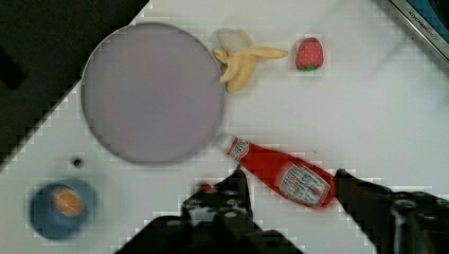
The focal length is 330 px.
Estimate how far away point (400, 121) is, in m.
0.604
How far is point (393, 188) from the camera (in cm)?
59.9
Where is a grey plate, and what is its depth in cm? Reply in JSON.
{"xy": [153, 91], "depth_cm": 56.7}
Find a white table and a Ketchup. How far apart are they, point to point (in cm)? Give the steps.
White table: pixel (371, 122), depth ≈ 60.0 cm
Ketchup: pixel (281, 177), depth ≈ 56.0 cm
Difference in the image plane ≈ 19.5 cm
Depth difference = 60.0 - 56.0 = 4.0 cm
Distance = √(difference in the image plane² + depth difference²) = √(19.5² + 4.0²) = 19.9 cm
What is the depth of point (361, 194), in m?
0.151
